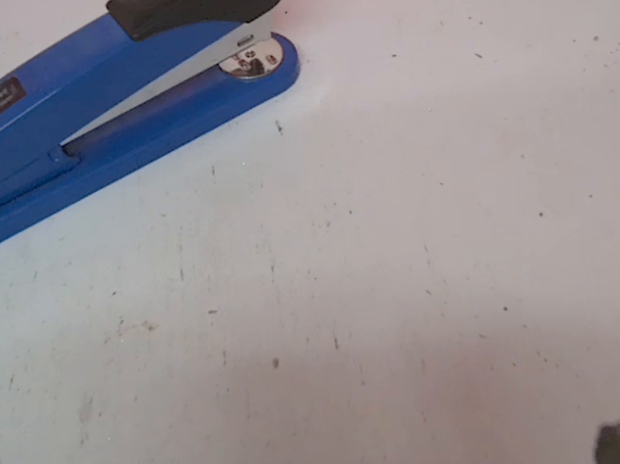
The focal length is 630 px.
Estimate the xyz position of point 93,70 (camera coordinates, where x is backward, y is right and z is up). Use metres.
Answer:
(-0.219, -0.078, 0.055)

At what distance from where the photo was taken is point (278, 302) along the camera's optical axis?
212mm

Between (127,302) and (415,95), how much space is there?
13.8 cm

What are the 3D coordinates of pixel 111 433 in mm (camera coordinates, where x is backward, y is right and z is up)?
(-191, -56, -51)

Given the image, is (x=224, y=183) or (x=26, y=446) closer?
(x=26, y=446)

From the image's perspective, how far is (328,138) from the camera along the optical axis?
0.821 ft

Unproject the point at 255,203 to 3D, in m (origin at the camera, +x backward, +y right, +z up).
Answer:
(-0.234, -0.020, 0.011)

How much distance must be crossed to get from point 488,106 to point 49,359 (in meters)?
0.185

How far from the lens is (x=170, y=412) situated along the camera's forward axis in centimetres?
19.4

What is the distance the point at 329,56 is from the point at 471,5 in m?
0.081

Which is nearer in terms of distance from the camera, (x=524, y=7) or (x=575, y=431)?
(x=575, y=431)

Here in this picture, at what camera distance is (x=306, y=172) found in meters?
0.242

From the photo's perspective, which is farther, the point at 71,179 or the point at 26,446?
the point at 71,179

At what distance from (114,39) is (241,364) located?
11.5 centimetres

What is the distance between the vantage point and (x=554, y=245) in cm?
22.0

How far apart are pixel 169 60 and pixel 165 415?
11.8cm

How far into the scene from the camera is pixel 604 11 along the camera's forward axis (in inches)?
11.68

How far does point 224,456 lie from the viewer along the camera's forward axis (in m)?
0.187

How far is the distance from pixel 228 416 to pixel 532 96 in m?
0.171

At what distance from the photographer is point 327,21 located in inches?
11.56

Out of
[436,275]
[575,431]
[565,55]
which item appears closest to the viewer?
[575,431]

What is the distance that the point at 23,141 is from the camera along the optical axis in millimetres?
219

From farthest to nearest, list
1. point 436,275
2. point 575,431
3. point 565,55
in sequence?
point 565,55 → point 436,275 → point 575,431
